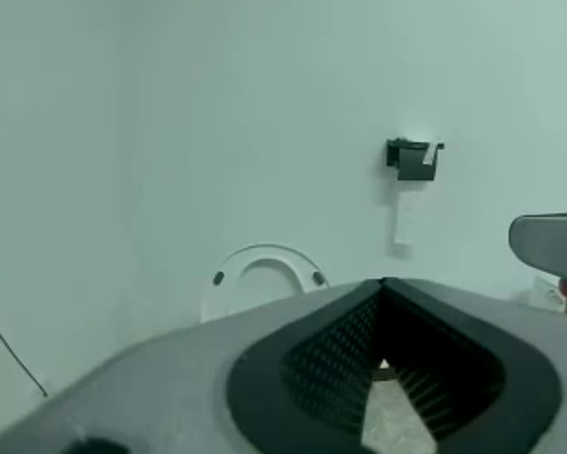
<question>Range to the spot at pixel x=252, y=201?
[A] 181.0 cm
[B] 103.8 cm</question>
<answer>B</answer>
<question>Depth-wise, which is further back, the spot at pixel x=453, y=214 or the spot at pixel x=325, y=13?
[A] the spot at pixel x=453, y=214
[B] the spot at pixel x=325, y=13</question>
<answer>A</answer>
<question>What depth does the camera see the spot at pixel x=232, y=239 at?
[A] 110.3 cm
[B] 183.6 cm</question>
<answer>A</answer>
<question>Length of the straight line joining the spot at pixel x=327, y=143 and the spot at pixel x=453, y=214?
[A] 110.2 cm
[B] 78.0 cm
[C] 55.3 cm</question>
<answer>C</answer>
<question>How far is the spot at pixel x=146, y=20 from me, looking through this camera?
[A] 180.2 cm
[B] 89.5 cm
[C] 363.0 cm
[D] 731.3 cm</question>
<answer>B</answer>
<question>Is the camera more than 200 cm away from the spot at pixel x=327, y=143?
[A] No
[B] Yes</question>
<answer>A</answer>
